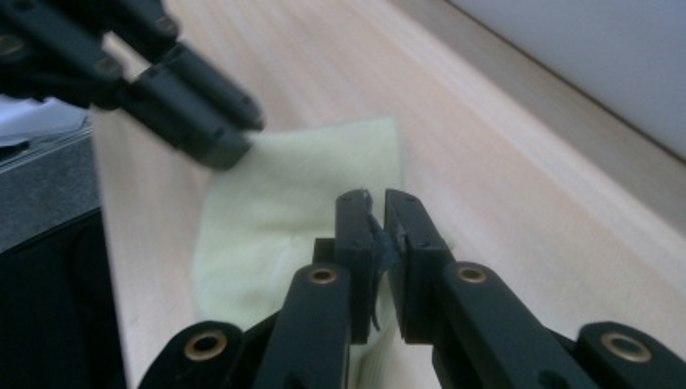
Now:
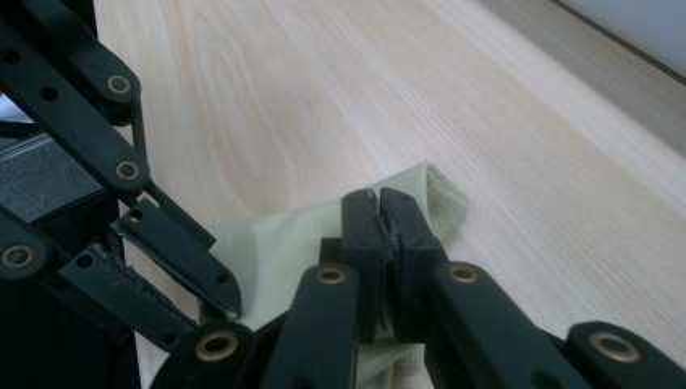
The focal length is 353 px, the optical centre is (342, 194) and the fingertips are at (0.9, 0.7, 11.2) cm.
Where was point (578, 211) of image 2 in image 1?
[530, 232]
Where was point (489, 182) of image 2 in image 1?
[453, 208]
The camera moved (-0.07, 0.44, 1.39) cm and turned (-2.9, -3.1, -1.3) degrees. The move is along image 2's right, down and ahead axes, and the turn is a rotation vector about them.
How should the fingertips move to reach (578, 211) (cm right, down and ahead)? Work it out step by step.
Match in image 1: (530, 232)
Lens distortion: small
With the camera's turn undone = (530, 232) rotated by (2.9, 3.1, 1.3) degrees = (554, 219)
Disparity in x = 554 − 578 = -24 px
Pixels from centre = 554 − 342 = 212 px
Depth = (focal length × move right − pixels from centre × move ahead) ÷ disparity = (353 × (-0.07) − 212 × 1.39) ÷ (-24) = (-24.71 − 294.68) ÷ (-24) = -319.39 ÷ (-24) = 13.3 cm
Right of the camera = (x − centre x) × depth ÷ focal length = (578 − 342) × 13.3 ÷ 353 = 8.9 cm
Down from the camera = (y − centre y) × depth ÷ focal length = (211 − 194) × 13.3 ÷ 353 = 0.6 cm
Offset = (right, down, depth) − fingertips = (8.9, 0.6, 13.3) − (0.9, 0.7, 11.2) = (8.0, -0.1, 2.1) cm
If I closed now, would that point be between the fingertips? no
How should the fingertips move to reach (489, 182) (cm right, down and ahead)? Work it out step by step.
Match in image 1: (453, 208)
Lens distortion: small
With the camera's turn undone = (453, 208) rotated by (2.9, 3.1, 1.3) degrees = (474, 193)
Disparity in x = 474 − 489 = -15 px
Pixels from centre = 474 − 342 = 132 px
Depth = (focal length × move right − pixels from centre × move ahead) ÷ disparity = (353 × (-0.07) − 132 × 1.39) ÷ (-15) = (-24.71 − 183.48) ÷ (-15) = -208.19 ÷ (-15) = 13.9 cm
Right of the camera = (x − centre x) × depth ÷ focal length = (489 − 342) × 13.9 ÷ 353 = 5.8 cm
Down from the camera = (y − centre y) × depth ÷ focal length = (182 − 194) × 13.9 ÷ 353 = -0.5 cm
Offset = (right, down, depth) − fingertips = (5.8, -0.5, 13.9) − (0.9, 0.7, 11.2) = (4.9, -1.2, 2.7) cm
If I closed now, would that point be between the fingertips? no
